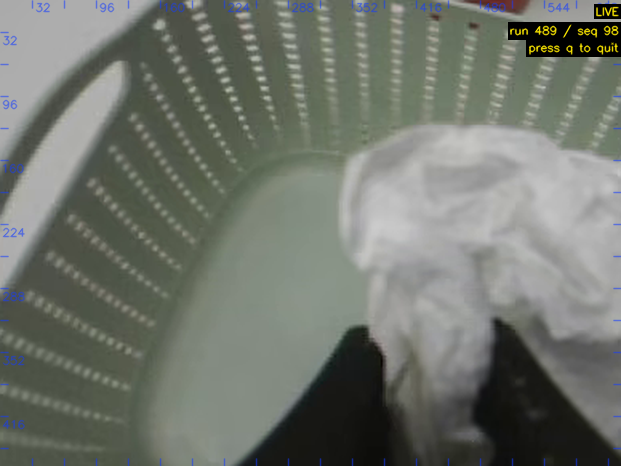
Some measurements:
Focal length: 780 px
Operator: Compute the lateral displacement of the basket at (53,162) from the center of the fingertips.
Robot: Left: 13.2 centimeters.
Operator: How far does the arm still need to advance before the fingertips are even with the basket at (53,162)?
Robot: 16.4 centimeters.
